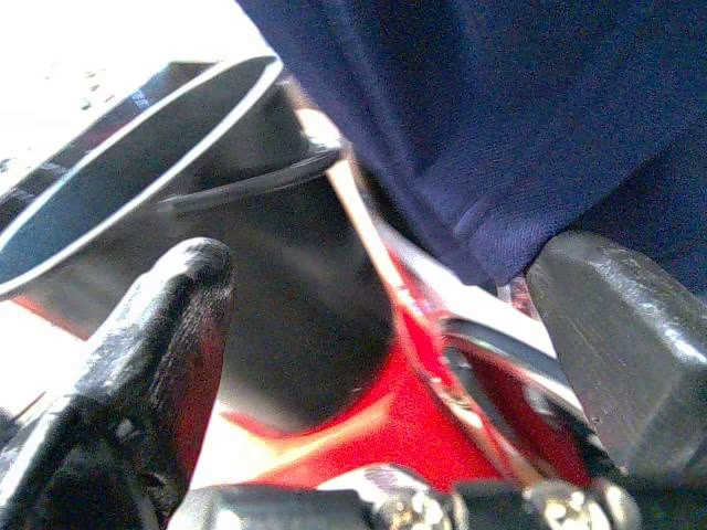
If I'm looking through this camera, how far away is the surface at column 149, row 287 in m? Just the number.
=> 0.071
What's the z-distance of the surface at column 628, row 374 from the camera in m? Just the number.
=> 0.068
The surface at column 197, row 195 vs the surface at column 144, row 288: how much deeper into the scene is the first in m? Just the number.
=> 0.203
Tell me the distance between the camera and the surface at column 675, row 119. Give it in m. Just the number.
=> 0.081
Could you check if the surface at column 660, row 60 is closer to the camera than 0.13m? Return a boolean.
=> true
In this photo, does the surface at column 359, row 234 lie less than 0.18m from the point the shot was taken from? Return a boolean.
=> false
